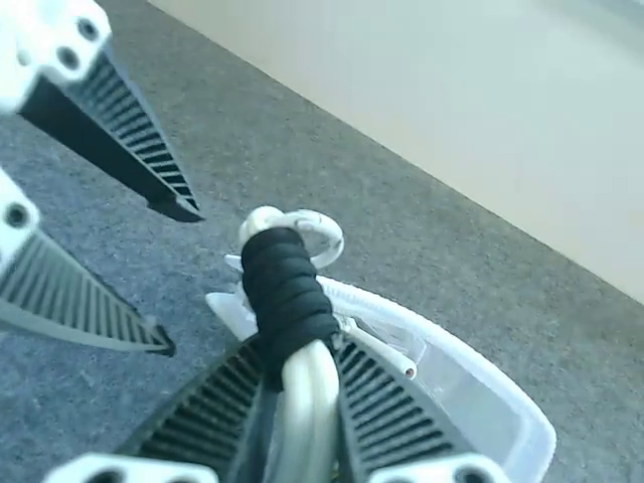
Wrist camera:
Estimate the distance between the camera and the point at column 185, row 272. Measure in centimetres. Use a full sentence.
The image puts the point at column 185, row 272 at a depth of 33.1 centimeters.
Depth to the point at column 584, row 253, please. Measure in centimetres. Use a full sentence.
The depth of the point at column 584, row 253 is 52.8 centimeters.
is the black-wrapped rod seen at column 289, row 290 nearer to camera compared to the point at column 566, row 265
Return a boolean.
true
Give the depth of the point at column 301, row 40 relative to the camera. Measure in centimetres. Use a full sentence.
The z-distance from the camera to the point at column 301, row 40 is 54.6 centimeters.
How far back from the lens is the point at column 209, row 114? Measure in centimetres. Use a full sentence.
The point at column 209, row 114 appears at a camera distance of 47.1 centimeters.
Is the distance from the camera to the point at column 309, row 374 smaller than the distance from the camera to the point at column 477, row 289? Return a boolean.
true
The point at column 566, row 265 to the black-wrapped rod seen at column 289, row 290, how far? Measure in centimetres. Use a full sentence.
The actual distance between the point at column 566, row 265 and the black-wrapped rod seen at column 289, row 290 is close to 48.4 centimeters.
